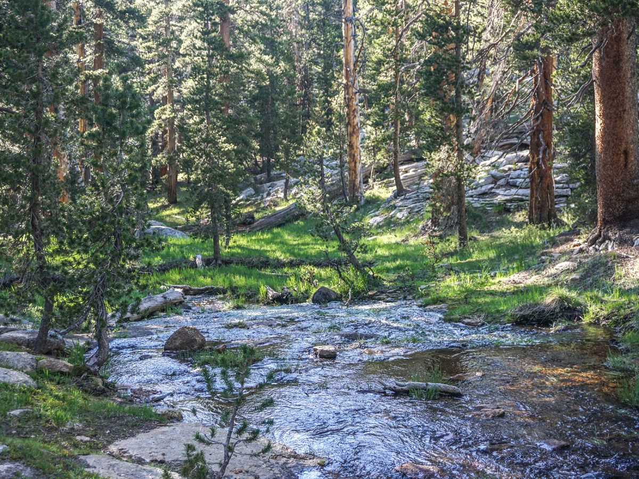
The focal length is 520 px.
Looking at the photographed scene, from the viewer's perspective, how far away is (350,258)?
41.4ft

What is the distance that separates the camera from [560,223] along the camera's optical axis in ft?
47.3

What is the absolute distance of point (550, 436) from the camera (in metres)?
4.62

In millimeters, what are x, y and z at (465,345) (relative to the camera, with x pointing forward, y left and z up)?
(7691, -2171, -1584)

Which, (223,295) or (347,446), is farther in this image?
(223,295)

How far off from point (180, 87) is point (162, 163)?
6277 millimetres

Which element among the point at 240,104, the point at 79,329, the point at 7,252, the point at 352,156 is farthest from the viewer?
the point at 240,104

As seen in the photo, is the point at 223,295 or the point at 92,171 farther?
the point at 223,295

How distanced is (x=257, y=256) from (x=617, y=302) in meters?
10.8

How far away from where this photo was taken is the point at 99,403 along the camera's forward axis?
5.12 m

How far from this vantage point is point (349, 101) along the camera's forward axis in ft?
81.9

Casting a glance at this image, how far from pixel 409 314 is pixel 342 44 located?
17.7 meters

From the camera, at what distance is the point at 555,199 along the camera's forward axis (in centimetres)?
1692

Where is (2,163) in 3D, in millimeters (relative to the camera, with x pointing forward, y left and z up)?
(5992, 3683, 881)

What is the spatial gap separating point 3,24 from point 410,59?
13.5 meters

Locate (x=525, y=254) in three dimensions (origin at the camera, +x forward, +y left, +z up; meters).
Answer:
(12.30, -4.91, -0.36)

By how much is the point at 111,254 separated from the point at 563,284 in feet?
25.7

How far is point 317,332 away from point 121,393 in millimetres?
3740

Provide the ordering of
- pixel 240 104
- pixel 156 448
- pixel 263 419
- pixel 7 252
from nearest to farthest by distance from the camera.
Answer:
1. pixel 156 448
2. pixel 263 419
3. pixel 7 252
4. pixel 240 104

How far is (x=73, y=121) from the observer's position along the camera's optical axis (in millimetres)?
7242

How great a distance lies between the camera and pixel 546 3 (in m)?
10.9

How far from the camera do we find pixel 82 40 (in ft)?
24.1
